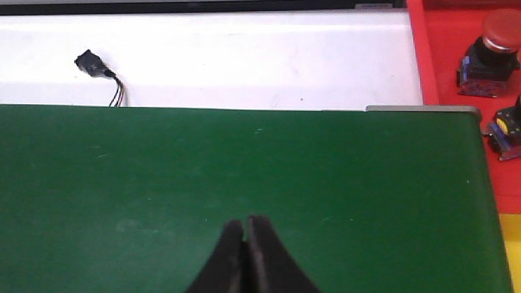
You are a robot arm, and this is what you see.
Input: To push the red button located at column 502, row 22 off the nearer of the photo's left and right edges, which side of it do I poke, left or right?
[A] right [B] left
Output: [B] left
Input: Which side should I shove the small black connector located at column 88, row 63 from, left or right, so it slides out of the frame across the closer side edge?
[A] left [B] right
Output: [B] right
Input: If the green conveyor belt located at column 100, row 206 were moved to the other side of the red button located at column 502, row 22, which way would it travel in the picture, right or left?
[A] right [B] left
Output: [A] right
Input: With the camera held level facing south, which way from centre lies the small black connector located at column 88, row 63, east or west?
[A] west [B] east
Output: [B] east
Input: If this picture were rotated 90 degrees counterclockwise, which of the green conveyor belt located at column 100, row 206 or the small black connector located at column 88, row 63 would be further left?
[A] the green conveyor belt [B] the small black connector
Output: [B] the small black connector
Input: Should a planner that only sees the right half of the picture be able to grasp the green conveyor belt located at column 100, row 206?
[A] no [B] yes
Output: [A] no
